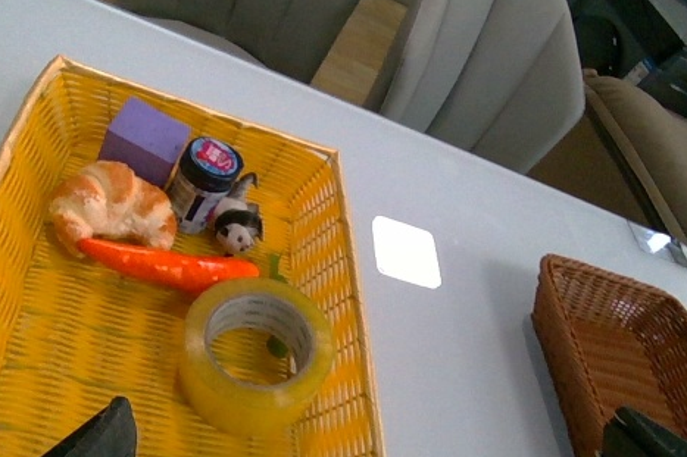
1. Do we move right or left to line up with the tape at (256, 359)? Use a full sentence.
From the hand's current position, the tape at (256, 359) is to the left.
2. What forward distance along the approach axis separates the fingertips from the tape at (256, 359) (millimetres)? Use a full sentence.
The approach-axis offset between the TCP and the tape at (256, 359) is 309 mm.
